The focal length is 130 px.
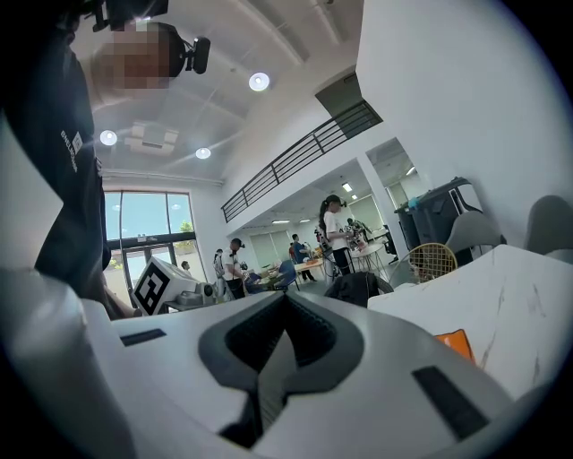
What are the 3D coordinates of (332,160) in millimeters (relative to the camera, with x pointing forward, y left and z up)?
(2773, -1007, 1478)

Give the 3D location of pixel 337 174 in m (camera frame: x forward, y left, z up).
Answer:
(3.394, -1.331, 1.392)

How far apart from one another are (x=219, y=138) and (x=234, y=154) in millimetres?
923

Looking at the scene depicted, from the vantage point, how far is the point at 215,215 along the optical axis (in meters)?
5.012

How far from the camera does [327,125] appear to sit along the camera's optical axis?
2.881 metres

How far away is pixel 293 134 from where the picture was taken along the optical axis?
342.1cm

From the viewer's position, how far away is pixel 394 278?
1.923m

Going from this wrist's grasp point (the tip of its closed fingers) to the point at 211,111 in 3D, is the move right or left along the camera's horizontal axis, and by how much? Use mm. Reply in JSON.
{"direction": "left", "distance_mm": 2232}

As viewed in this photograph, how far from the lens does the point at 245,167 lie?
451.3 centimetres

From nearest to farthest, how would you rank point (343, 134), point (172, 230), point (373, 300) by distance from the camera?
1. point (373, 300)
2. point (343, 134)
3. point (172, 230)

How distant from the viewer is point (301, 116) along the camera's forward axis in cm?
324.1

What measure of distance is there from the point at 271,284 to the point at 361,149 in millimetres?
3129

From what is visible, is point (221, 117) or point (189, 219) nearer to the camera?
point (221, 117)

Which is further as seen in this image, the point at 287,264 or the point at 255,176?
the point at 255,176

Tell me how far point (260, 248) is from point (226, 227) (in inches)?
69.35

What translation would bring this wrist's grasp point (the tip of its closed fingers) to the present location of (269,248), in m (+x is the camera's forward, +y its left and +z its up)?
(5.880, 0.783, -0.962)

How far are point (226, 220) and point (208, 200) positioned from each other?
1.081 m

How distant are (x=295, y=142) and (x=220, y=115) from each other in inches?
100.46

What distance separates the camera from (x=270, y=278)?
87.42 inches

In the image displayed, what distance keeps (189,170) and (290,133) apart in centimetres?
390.1

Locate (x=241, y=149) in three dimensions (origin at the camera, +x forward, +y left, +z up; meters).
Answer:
(4.576, 1.747, 2.904)

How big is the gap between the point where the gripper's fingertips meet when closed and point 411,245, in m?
2.408

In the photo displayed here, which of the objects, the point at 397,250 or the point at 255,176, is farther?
the point at 255,176

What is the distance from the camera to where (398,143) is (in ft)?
7.279

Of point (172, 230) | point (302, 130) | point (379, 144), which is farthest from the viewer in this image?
point (172, 230)

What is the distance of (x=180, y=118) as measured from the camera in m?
2.591

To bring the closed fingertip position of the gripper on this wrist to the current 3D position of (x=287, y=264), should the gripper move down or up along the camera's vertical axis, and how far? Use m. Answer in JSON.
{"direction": "down", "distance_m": 0.746}
